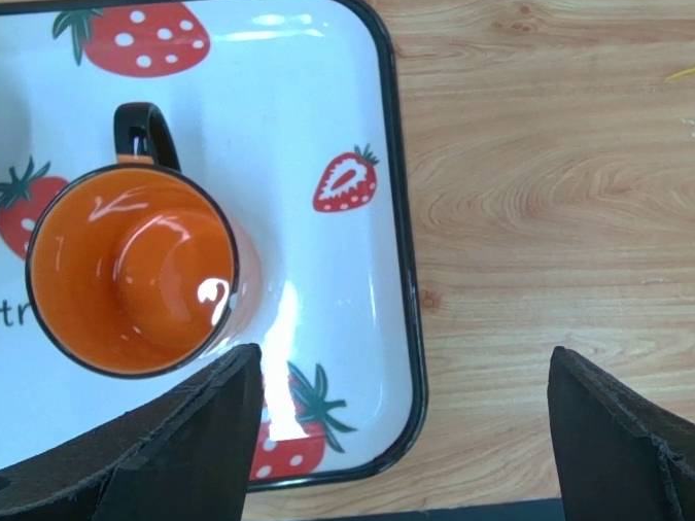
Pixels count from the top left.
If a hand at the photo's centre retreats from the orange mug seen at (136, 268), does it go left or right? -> Right
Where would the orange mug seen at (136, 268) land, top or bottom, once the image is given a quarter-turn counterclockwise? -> Bottom
